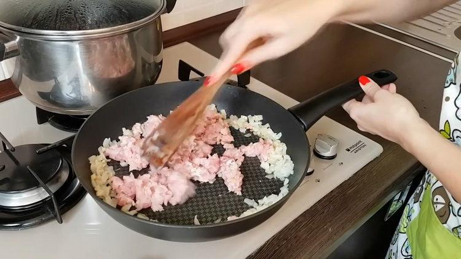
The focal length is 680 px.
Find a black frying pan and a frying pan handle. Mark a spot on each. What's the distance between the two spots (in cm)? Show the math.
Black frying pan: pixel (209, 193), depth ≈ 86.8 cm
Frying pan handle: pixel (335, 97), depth ≈ 88.4 cm
Difference across the image ≈ 20.2 cm
Depth difference = 88.4 - 86.8 = 1.6 cm
Distance = √(difference across the image² + depth difference²) = √(20.2² + 1.6²) = 20.3 cm
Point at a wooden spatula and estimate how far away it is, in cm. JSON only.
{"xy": [183, 120], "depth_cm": 83.3}
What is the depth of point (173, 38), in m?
1.185
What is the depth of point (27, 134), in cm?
93.5
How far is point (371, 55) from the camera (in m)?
1.202
